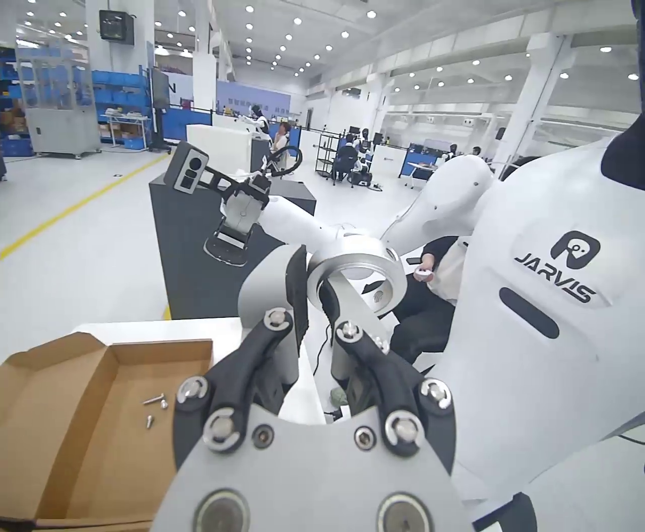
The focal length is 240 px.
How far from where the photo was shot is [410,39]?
222.90 inches

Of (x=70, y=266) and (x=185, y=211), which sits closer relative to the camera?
(x=185, y=211)

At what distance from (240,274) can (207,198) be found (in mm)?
435

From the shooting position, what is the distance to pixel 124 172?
13.336 ft

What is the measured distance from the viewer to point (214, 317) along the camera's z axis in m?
1.441

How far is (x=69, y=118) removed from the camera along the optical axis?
155.78 inches

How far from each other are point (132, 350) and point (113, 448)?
7.48 inches

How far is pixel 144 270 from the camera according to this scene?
205.4 centimetres

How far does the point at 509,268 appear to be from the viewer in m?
0.252

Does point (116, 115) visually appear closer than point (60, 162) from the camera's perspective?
No

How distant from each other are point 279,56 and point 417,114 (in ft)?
13.488

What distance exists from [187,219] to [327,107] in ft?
22.913

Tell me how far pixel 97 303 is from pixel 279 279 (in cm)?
217.3

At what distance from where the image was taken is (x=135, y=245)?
7.672ft

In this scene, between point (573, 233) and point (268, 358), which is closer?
point (268, 358)

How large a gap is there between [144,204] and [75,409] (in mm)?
3530

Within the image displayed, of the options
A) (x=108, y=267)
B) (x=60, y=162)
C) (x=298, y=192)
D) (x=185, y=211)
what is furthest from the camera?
(x=60, y=162)

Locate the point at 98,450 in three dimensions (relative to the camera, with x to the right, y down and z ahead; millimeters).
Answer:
(-383, 320, 388)

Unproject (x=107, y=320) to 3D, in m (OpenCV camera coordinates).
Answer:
(-1.375, 0.341, 1.533)

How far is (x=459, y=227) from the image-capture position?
43.5cm

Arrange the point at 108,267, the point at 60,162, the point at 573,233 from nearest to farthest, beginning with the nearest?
1. the point at 573,233
2. the point at 108,267
3. the point at 60,162

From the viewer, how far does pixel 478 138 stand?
5.743m

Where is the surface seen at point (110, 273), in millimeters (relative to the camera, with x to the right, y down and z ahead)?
(-1681, 33, 1911)
